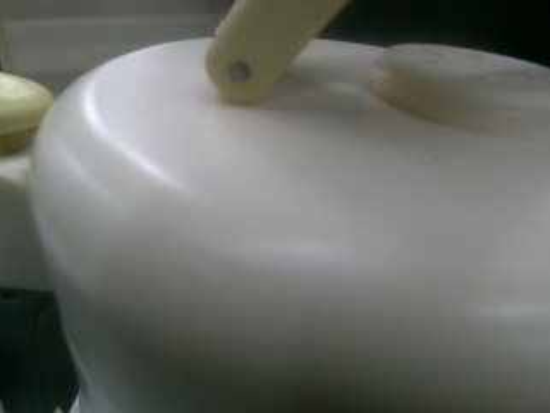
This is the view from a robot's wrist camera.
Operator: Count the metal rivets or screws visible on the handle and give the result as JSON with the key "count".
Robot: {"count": 1}
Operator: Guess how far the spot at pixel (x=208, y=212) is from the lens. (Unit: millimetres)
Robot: From the viewpoint of this photo, the spot at pixel (x=208, y=212) is 38 mm away.
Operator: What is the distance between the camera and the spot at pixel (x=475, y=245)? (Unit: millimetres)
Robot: The picture puts the spot at pixel (x=475, y=245) at a depth of 40 mm.
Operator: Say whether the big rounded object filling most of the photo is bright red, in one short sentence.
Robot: No, it is an off-white color.
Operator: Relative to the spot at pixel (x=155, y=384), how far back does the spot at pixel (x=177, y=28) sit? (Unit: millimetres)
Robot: Seen from the camera, the spot at pixel (x=177, y=28) lies further off than the spot at pixel (x=155, y=384) by about 1289 mm.
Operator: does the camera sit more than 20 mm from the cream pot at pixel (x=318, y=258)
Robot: Yep.
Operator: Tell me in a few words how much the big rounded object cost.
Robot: Can't tell from the photo.
